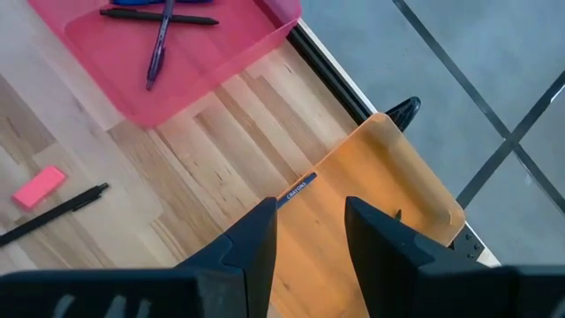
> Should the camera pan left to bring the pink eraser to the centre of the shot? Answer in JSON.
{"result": "yes"}
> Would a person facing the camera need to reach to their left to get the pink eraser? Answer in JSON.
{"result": "no"}
